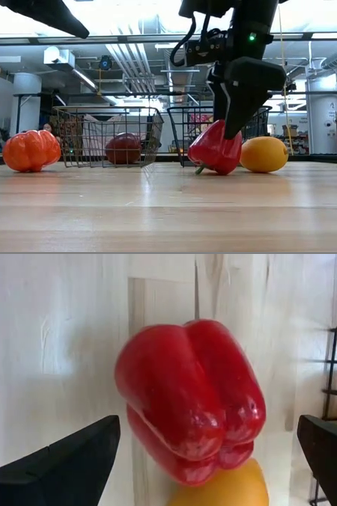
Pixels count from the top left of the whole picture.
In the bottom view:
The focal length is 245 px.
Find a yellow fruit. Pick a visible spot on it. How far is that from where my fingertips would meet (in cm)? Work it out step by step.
Where the fingertips would meet: pixel (215, 428), depth ≈ 10.9 cm
Yellow fruit: pixel (215, 497), depth ≈ 13.3 cm
Ahead = object depth − fingertip depth = 13.3 − 10.9 = 2.4 cm
Right of the fingertips ≈ 0.2 cm
Down from the fingertips ≈ 4.2 cm
Total distance = √(ahead² + right² + down²) = √(2.4² + 0.2² + 4.2²) = 4.8 cm
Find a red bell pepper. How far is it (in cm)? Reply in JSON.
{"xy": [192, 400], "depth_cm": 9.3}
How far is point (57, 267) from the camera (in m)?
0.137
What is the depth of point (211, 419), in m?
0.093
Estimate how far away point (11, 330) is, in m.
0.134
